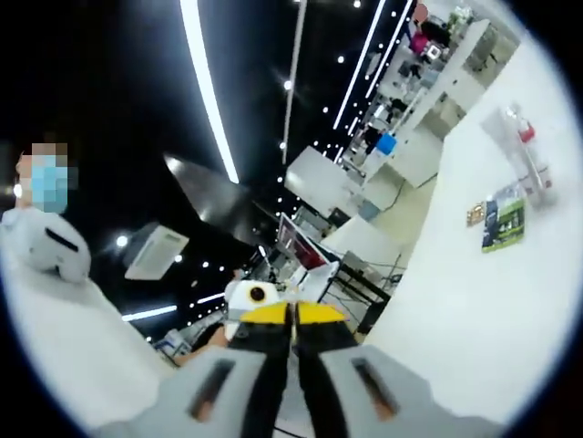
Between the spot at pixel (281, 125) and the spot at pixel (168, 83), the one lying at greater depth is the spot at pixel (281, 125).
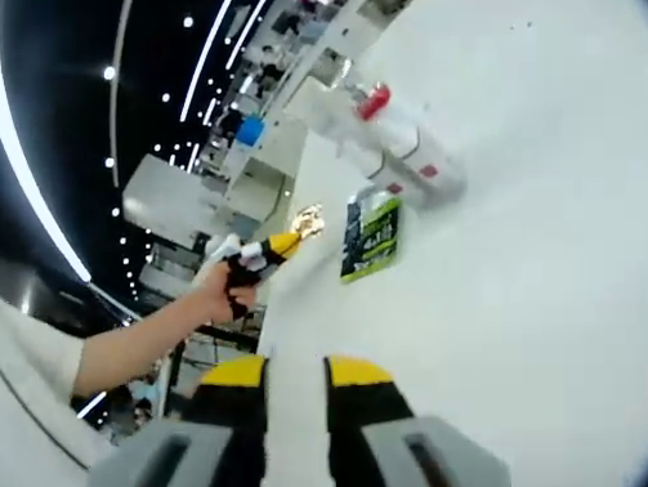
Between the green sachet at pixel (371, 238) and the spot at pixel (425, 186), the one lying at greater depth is the green sachet at pixel (371, 238).
